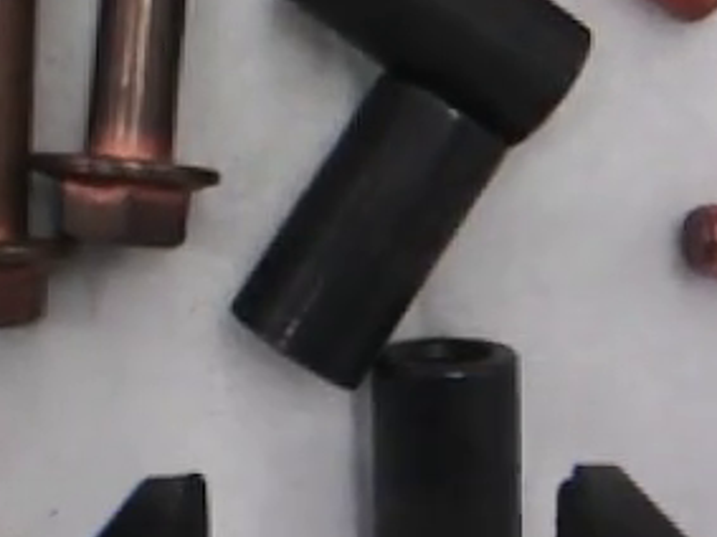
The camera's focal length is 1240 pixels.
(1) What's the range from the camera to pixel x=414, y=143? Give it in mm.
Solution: 141 millimetres
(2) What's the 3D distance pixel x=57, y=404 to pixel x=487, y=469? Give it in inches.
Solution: 2.0 inches
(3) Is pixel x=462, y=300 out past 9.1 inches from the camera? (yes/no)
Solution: no
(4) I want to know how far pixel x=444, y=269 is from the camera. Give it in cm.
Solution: 15.9 centimetres
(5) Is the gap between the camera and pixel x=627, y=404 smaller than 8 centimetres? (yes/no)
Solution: no
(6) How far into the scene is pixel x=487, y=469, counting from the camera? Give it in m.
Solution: 0.149 metres
